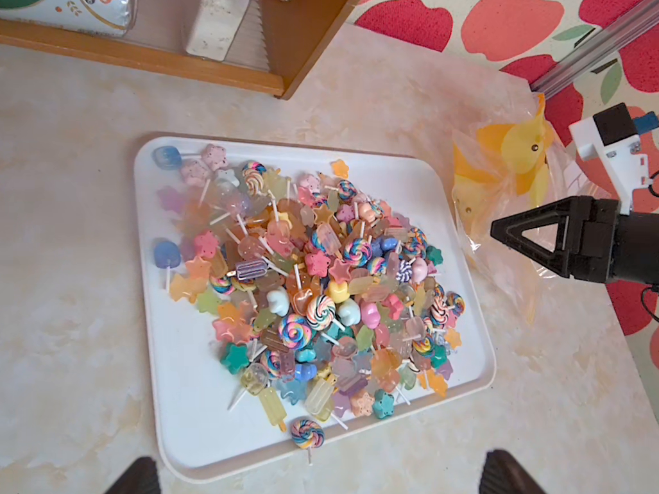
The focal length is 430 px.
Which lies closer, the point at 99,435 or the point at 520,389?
the point at 99,435

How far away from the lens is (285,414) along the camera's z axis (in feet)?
1.204

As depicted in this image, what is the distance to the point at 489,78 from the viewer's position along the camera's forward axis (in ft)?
2.483

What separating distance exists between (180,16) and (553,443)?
0.621m

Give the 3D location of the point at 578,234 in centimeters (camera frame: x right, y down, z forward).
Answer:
(19.4, -1.0, 34.5)

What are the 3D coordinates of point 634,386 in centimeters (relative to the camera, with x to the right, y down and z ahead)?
(46.0, 19.6, 67.7)

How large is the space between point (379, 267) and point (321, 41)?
0.207m

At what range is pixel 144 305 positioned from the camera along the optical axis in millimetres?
339

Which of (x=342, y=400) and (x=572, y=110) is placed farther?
(x=572, y=110)

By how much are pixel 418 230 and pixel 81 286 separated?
1.183ft

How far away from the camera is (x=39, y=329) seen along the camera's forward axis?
29.8 cm

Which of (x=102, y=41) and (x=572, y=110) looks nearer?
(x=102, y=41)

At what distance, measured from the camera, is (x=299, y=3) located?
427mm

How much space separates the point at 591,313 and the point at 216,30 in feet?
2.124

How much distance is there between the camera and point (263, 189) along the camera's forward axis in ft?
1.382

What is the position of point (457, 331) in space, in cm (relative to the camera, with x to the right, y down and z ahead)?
(14.5, 9.0, 50.4)

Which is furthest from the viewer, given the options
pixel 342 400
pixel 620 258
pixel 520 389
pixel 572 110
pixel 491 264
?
pixel 572 110

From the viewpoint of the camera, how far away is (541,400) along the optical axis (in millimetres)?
552

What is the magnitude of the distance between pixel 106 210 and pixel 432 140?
1.428 ft

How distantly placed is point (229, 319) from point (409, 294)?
185mm

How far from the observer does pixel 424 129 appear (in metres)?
0.610

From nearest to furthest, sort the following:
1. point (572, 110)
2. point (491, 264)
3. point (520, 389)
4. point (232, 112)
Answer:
point (232, 112), point (520, 389), point (491, 264), point (572, 110)

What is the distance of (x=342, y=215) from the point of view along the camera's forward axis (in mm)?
447
